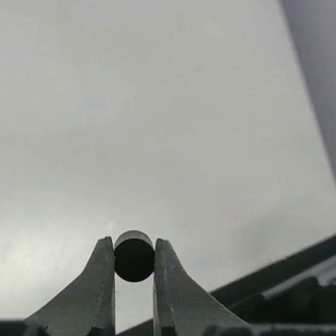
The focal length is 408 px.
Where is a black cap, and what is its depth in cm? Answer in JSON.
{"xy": [132, 254], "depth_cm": 13.5}
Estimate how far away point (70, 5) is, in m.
0.541
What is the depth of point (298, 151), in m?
0.736
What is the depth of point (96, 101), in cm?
53.7
